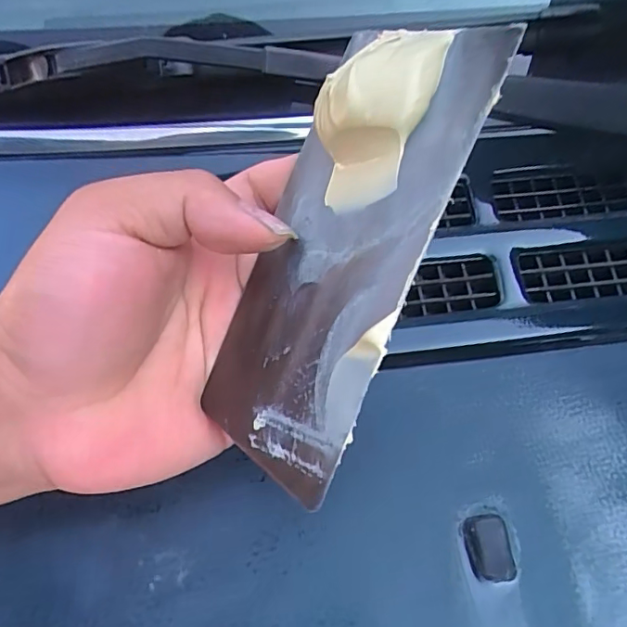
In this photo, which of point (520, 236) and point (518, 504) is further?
point (520, 236)

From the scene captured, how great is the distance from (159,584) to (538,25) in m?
0.29

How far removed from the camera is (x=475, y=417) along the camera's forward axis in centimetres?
21.4

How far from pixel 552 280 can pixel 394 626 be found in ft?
0.55

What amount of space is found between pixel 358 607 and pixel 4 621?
0.12 m

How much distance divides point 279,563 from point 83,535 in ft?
0.23

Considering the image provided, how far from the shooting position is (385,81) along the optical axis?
0.14m

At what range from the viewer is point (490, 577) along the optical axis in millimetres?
184

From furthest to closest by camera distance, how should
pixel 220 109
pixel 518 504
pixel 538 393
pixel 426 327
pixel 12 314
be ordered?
pixel 220 109 → pixel 426 327 → pixel 538 393 → pixel 518 504 → pixel 12 314

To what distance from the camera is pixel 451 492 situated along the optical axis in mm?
200

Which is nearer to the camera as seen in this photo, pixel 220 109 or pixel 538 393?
pixel 538 393

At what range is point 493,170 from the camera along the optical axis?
0.919 ft

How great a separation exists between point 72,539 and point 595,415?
7.93 inches

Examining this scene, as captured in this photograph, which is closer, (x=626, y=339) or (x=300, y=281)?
(x=300, y=281)

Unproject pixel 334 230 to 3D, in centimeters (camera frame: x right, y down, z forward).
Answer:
(0.6, -2.4, 16.0)

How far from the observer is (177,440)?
17.4cm

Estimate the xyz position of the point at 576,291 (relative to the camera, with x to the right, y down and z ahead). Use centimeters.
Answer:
(12.5, -1.0, 25.9)

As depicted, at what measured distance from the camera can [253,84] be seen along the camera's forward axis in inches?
10.41

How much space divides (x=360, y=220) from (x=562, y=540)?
135 millimetres

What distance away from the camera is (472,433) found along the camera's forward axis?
0.21m

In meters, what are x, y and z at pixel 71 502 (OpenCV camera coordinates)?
(-0.088, 0.068, 0.199)

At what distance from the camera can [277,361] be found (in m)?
0.16

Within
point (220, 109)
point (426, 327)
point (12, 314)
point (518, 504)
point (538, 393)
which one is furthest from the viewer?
point (220, 109)
